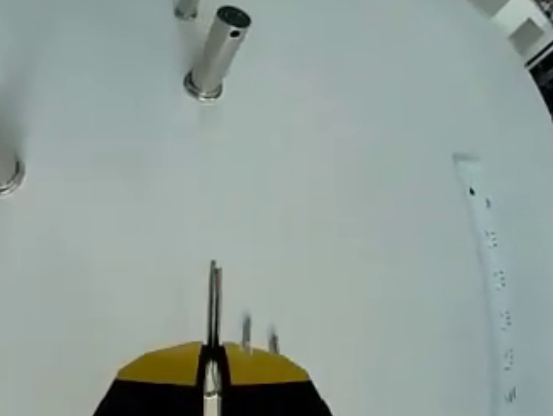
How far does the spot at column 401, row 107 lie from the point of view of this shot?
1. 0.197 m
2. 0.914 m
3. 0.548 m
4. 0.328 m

4.

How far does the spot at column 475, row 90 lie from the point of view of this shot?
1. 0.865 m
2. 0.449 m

2.

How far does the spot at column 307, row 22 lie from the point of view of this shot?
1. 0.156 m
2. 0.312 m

2.

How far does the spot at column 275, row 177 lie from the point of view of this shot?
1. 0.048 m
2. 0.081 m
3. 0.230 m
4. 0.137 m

3.

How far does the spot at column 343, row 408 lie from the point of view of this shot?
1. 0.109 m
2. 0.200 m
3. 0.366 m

2.

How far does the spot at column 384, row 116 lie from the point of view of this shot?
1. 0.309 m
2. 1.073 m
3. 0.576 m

1.

